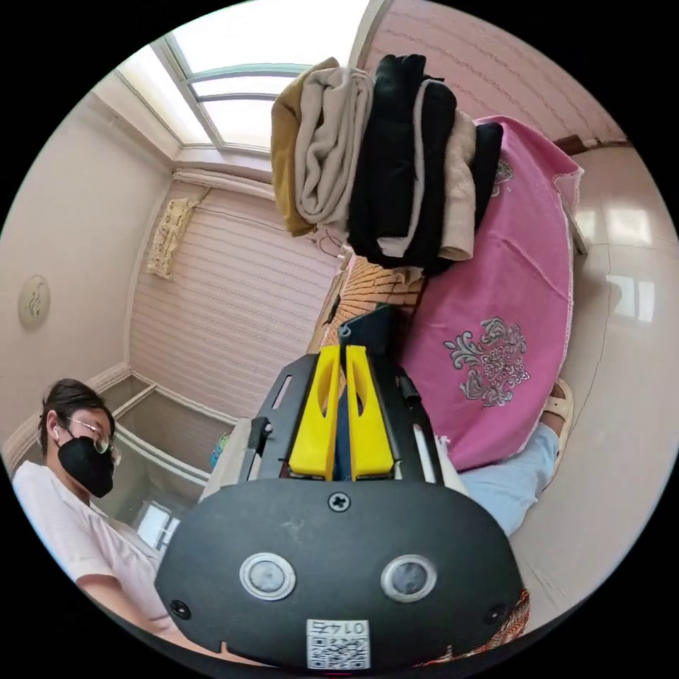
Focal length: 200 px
- Please report how much more distance separates the camera from the point at (405, 299) than from the point at (275, 430).
A: 136.0 cm B: 295.6 cm C: 62.6 cm D: 28.8 cm
- D
- Depth reading at the point at (235, 415)?
A: 323.2 cm B: 484.5 cm C: 215.6 cm
- C
- Compute the depth difference, the point at (261, 397) minus the point at (300, 416).
A: 385.1 cm B: 208.7 cm
- B
- Please tell me the depth of the point at (468, 284) as seen from the camera.
A: 25.7 cm B: 5.4 cm C: 11.7 cm
- A
- What's the distance between the point at (468, 284) and the point at (405, 299)?
A: 2.3 cm B: 4.1 cm C: 12.3 cm D: 7.1 cm
- C
- Please report the distance between the lens and the point at (420, 455).
A: 6.1 cm B: 2.8 cm C: 4.2 cm D: 1.9 cm
- A
